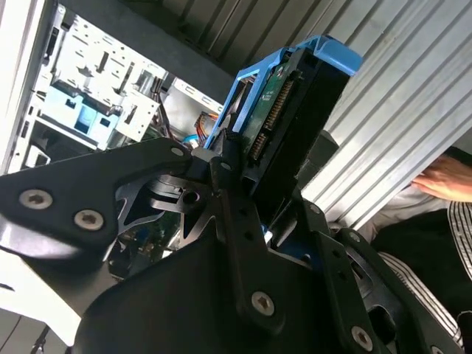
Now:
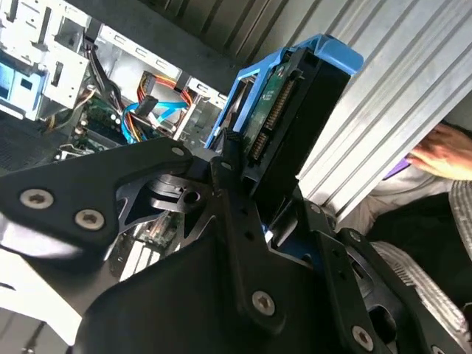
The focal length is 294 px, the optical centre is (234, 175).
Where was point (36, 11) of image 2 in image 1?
[121, 65]
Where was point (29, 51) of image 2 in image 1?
[110, 96]
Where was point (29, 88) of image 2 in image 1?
[107, 126]
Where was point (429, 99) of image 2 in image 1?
[436, 132]
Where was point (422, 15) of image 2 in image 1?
[433, 62]
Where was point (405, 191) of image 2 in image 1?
[407, 206]
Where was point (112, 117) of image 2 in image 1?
hidden
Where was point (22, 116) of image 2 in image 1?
[95, 147]
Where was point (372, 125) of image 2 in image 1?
[384, 152]
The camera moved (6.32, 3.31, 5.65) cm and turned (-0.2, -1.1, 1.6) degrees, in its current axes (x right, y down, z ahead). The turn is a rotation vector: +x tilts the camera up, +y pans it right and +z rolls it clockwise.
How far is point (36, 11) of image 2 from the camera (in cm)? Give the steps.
In image 1: (121, 65)
Lens distortion: small
Without the rotation = (121, 65) rotated by (0.2, 1.1, -1.6) degrees = (124, 68)
Disparity in x = 124 - 36 = 88 px
Pixels from centre = 124 - 234 = -110 px
Depth = (focal length × move right - pixels from centre × move ahead) / disparity = (294 × 6.32 - (-110) × 5.65) / 88 = (1858.08 - (-621.5)) / 88 = 2479.58 / 88 = 28.2 cm
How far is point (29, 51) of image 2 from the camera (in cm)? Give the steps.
In image 1: (110, 96)
Lens distortion: small
Without the rotation = (110, 96) rotated by (0.2, 1.1, -1.6) degrees = (114, 99)
Disparity in x = 114 - 29 = 85 px
Pixels from centre = 114 - 234 = -120 px
Depth = (focal length × move right - pixels from centre × move ahead) / disparity = (294 × 6.32 - (-120) × 5.65) / 85 = (1858.08 - (-678)) / 85 = 2536.08 / 85 = 29.8 cm
